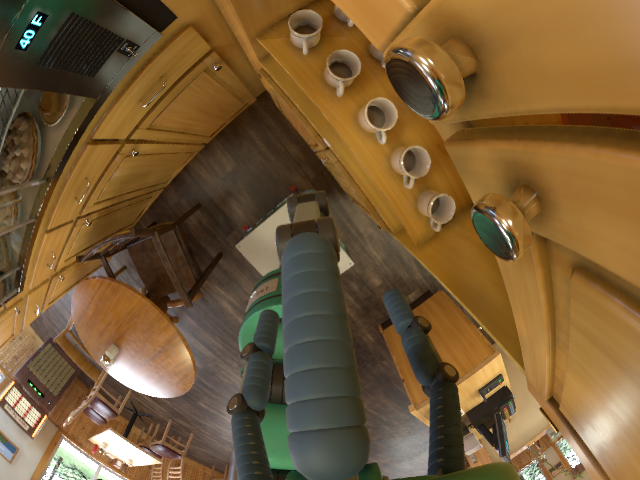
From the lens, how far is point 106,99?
0.438 meters

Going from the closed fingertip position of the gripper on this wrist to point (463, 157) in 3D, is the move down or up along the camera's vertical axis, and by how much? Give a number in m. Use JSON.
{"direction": "up", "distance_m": 0.075}

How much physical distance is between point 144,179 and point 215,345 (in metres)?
1.606

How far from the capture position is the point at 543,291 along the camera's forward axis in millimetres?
115

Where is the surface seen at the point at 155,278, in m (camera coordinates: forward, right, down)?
(1.362, -1.015, 0.238)

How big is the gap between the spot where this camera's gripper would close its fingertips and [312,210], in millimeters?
86

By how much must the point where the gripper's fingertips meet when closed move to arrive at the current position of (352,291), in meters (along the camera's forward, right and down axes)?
(1.803, 0.249, 0.371)

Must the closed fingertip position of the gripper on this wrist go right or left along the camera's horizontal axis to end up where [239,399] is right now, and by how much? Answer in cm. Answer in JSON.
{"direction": "left", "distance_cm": 4.8}

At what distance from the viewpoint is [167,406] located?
2.402 m

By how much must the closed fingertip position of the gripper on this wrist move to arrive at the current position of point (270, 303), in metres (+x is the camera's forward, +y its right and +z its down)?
(0.555, -0.148, 0.155)

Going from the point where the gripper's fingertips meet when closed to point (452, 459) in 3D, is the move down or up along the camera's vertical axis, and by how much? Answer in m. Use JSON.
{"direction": "down", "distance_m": 0.056}

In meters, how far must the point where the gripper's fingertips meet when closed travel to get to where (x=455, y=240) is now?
0.602

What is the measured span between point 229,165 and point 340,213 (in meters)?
0.826

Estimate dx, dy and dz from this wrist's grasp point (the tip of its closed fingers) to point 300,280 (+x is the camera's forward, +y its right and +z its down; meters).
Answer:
(-0.114, -0.008, -0.020)

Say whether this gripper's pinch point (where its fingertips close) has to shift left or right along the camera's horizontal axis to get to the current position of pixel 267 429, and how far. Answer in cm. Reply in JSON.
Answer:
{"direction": "left", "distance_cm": 11.8}

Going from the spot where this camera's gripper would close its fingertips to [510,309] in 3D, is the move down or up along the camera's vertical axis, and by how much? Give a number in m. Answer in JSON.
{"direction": "down", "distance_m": 0.099}

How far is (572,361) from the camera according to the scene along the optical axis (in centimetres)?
10.3

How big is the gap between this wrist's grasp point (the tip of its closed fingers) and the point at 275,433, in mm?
486

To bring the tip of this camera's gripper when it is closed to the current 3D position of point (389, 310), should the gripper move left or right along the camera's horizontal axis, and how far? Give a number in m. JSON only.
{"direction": "right", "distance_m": 0.045}

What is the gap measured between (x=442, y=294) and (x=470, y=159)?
80.14 inches
